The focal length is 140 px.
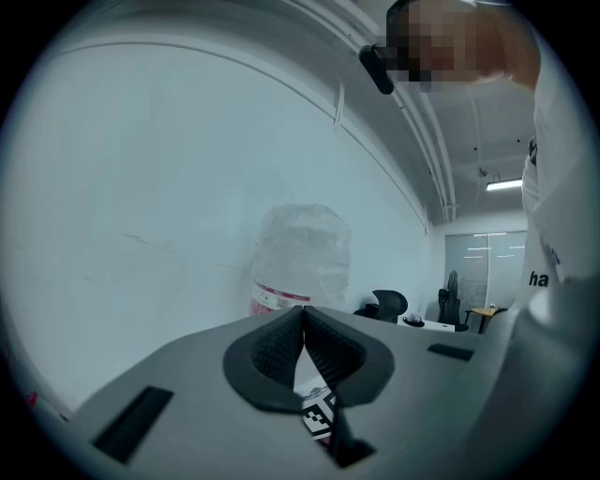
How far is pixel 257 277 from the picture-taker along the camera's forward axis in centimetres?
29.6

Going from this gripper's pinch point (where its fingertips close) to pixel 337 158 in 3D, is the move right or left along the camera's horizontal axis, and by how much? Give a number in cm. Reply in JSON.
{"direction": "right", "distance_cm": 19.7}

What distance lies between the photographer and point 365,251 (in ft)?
2.627

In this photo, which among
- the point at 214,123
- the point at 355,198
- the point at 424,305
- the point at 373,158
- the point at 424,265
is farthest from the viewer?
the point at 424,305

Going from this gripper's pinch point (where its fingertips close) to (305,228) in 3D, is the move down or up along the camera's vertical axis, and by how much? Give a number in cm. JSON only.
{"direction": "up", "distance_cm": 7.1}

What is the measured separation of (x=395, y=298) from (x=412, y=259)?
1.021 meters

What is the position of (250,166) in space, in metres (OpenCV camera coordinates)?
(-0.174, -0.248, 0.444)

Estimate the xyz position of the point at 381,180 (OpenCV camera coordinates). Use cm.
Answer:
(65.1, -46.8, 101.5)

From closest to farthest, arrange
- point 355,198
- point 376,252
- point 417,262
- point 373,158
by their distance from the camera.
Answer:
point 355,198 → point 376,252 → point 373,158 → point 417,262

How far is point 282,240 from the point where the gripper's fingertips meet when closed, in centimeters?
16.2

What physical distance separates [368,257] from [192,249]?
34.57 inches

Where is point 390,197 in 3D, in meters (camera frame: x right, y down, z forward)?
(0.789, -0.358, 1.103)

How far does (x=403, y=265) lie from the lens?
1224mm

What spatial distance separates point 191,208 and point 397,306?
1094 mm

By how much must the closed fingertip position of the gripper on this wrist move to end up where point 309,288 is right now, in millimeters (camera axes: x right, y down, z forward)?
(8, 41, 145)

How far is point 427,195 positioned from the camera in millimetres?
2268

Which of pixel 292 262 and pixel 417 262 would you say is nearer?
pixel 292 262

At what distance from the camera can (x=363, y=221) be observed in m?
0.803

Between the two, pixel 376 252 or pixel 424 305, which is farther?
pixel 424 305

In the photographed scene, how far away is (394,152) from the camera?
1.349 m

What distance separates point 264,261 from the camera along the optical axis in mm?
277

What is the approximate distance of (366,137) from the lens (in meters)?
0.964

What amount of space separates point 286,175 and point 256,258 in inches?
14.42

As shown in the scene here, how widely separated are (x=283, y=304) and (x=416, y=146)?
256.5cm

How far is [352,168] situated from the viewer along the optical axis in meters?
0.785

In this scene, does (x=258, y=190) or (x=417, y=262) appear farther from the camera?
(x=417, y=262)

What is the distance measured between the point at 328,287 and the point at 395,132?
2143 mm
